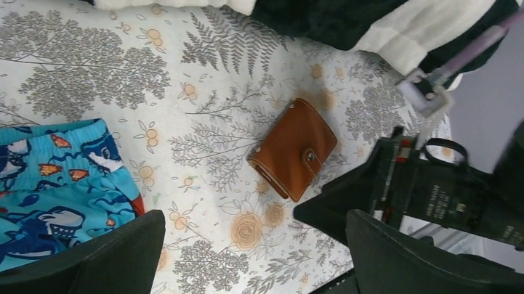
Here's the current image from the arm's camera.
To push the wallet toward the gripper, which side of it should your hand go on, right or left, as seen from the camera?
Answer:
Right.
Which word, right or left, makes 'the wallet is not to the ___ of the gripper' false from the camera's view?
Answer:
Right.
